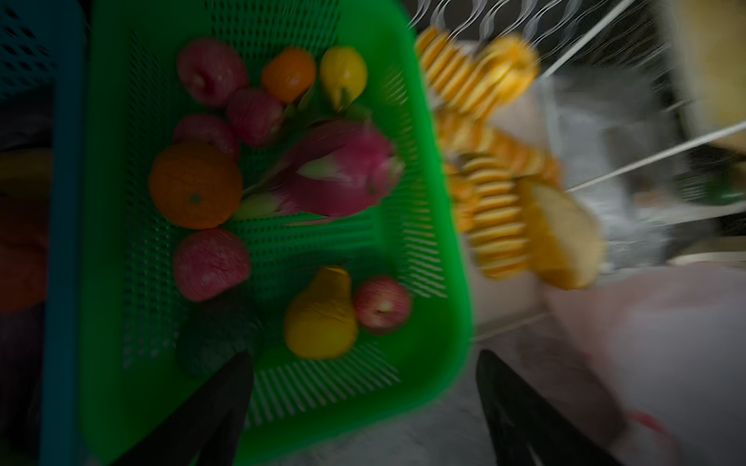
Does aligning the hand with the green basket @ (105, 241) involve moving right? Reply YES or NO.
NO
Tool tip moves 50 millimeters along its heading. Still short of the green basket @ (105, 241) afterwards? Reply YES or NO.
YES
